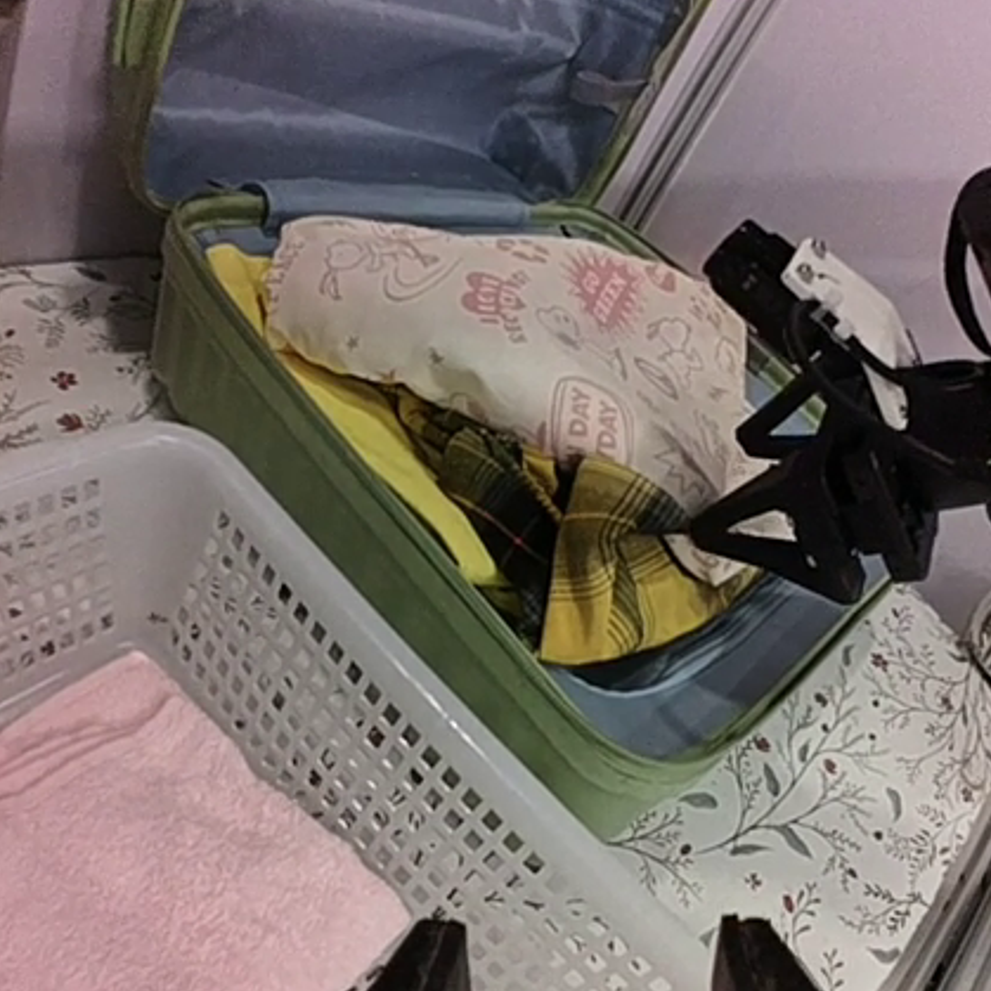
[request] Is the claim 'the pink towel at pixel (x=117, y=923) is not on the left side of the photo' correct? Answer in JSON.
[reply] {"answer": "no"}
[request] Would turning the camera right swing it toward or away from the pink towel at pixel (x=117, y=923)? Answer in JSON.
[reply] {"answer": "away from"}
